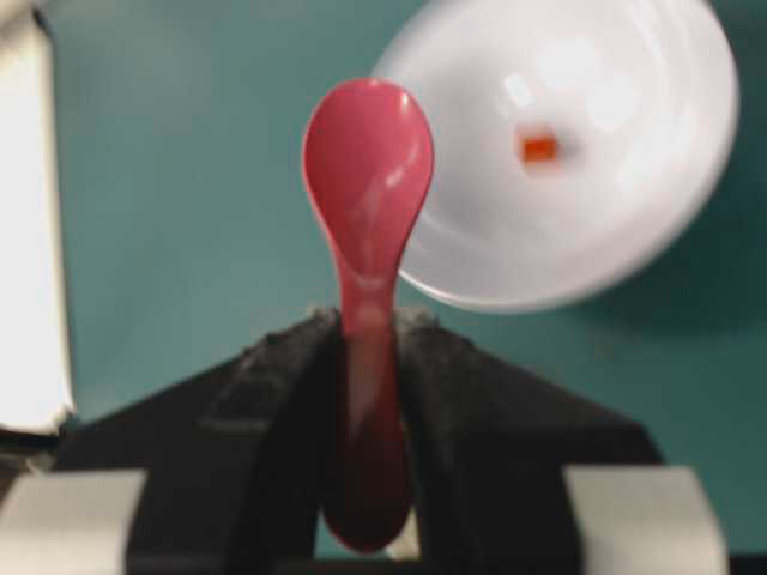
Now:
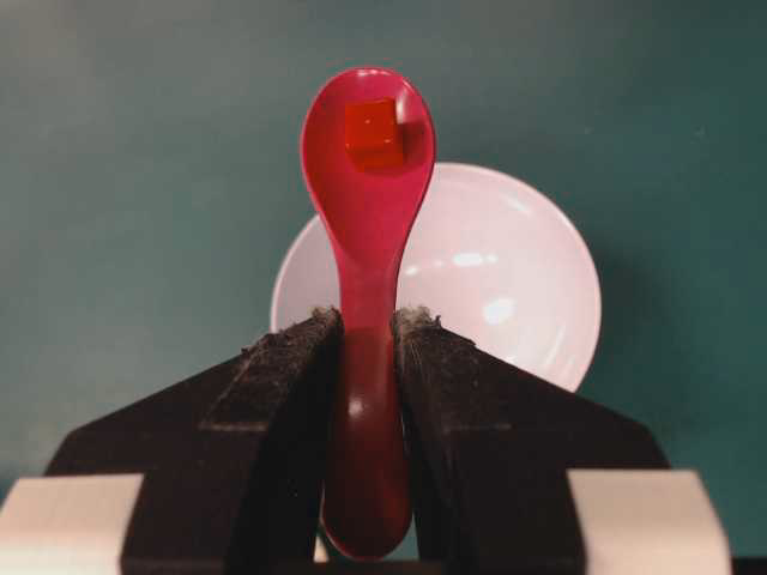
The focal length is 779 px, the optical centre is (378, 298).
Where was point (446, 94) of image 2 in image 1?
out of view
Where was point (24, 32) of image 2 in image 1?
[116, 20]
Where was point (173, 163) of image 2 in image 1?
[267, 85]
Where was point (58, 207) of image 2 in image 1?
[178, 167]
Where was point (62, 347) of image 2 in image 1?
[211, 295]
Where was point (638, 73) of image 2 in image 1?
out of view
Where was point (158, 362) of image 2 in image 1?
[298, 281]
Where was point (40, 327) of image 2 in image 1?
[188, 283]
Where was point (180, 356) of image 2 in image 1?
[316, 269]
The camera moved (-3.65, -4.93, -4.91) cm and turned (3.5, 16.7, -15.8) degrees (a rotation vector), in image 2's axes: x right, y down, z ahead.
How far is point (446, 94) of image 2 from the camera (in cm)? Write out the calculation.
In image 1: out of view, so can't triangulate
Estimated depth ≈ 50.0 cm
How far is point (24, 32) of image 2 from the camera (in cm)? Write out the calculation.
In image 1: (116, 20)
Lens distortion: small
Corrected for the turn = (116, 20) rotated by (-3.5, -16.7, 15.8) degrees = (-63, -63)
Shift in y = -63 − 32 = -95 px
Pixels from centre = -63 − 298 = -361 px
Depth = (focal length × move down − pixels from centre × move ahead) / shift = (779 × (-4.93) − (-361) × (-4.91)) / (-95) = (-3840.47 − 1772.51) / (-95) = -5612.98 / (-95) = 59.1 cm
